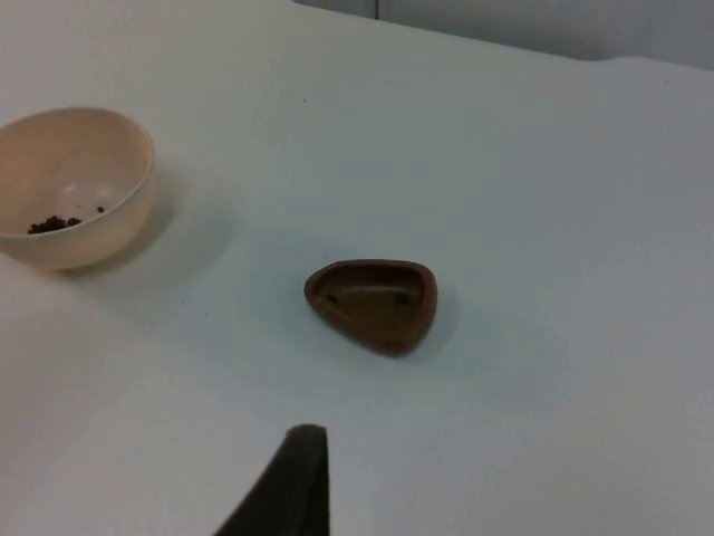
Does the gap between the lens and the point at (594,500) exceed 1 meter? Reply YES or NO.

NO.

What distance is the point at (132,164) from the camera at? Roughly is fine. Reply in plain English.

Maybe 0.56 meters.

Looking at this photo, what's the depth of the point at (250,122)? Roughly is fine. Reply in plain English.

That's 0.65 meters.

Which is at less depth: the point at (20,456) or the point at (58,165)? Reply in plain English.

The point at (20,456) is closest.

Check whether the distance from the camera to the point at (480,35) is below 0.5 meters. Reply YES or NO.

NO.

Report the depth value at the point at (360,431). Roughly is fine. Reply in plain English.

0.43 meters from the camera.

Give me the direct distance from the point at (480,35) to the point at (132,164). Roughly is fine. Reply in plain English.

Around 0.42 meters, point to point.

